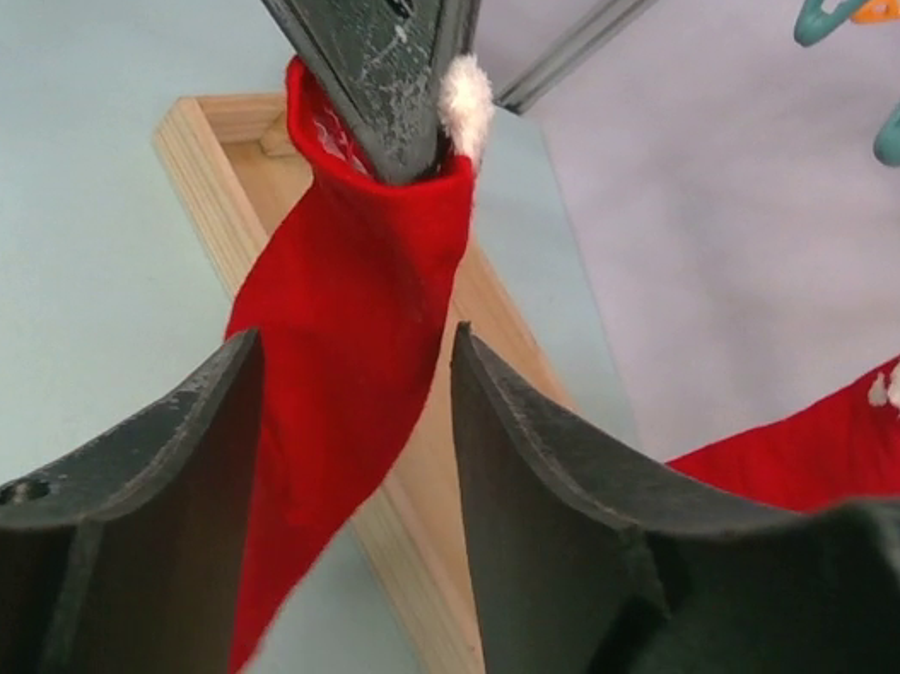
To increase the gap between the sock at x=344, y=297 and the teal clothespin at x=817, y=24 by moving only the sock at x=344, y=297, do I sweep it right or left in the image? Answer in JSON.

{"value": "left"}

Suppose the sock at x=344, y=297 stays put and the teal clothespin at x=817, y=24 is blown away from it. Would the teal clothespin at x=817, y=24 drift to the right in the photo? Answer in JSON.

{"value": "yes"}

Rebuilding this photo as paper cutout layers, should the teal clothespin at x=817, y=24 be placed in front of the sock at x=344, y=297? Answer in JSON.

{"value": "no"}

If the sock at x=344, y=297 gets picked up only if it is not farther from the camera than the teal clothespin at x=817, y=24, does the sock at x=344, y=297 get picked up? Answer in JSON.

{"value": "yes"}

